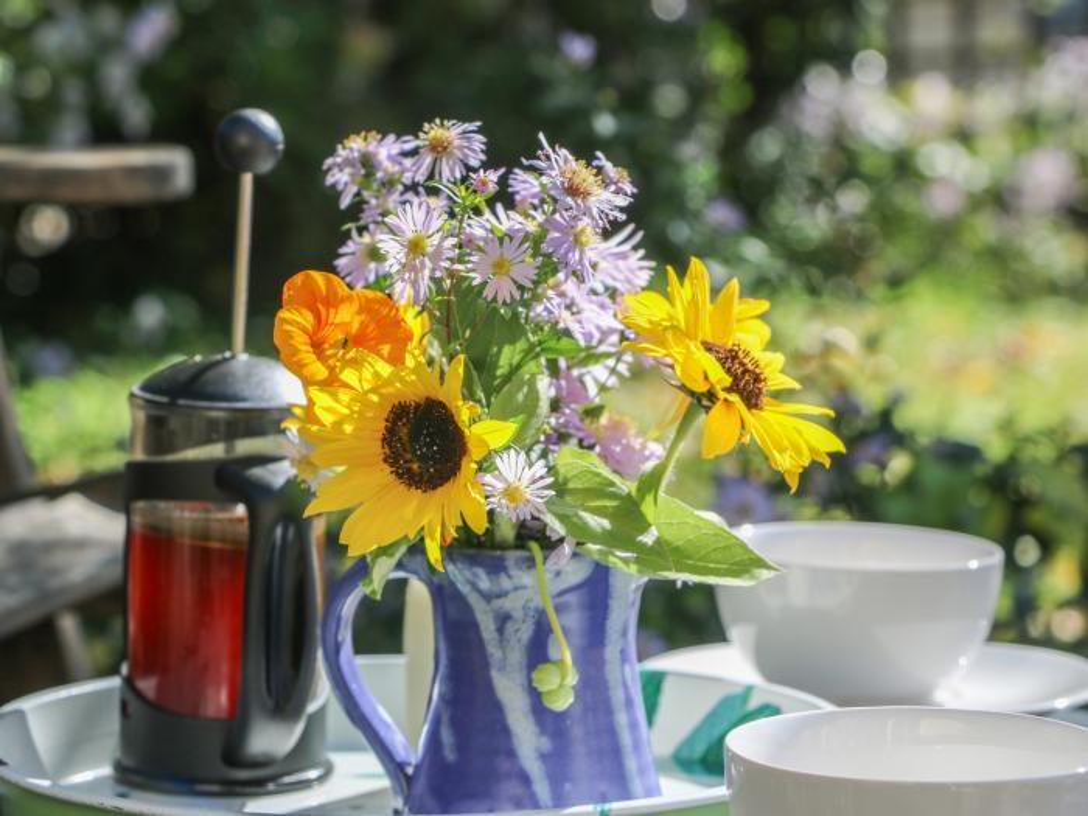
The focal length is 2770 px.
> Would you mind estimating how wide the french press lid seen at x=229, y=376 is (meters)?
0.07 metres
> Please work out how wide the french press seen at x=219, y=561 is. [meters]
0.09 metres
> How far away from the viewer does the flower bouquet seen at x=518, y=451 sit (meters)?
1.11 metres
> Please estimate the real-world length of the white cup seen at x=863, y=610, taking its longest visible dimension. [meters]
0.13 metres
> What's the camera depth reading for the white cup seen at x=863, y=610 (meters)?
1.35 metres
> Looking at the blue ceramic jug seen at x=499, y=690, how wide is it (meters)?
0.14 metres
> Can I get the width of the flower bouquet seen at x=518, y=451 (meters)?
0.28 metres
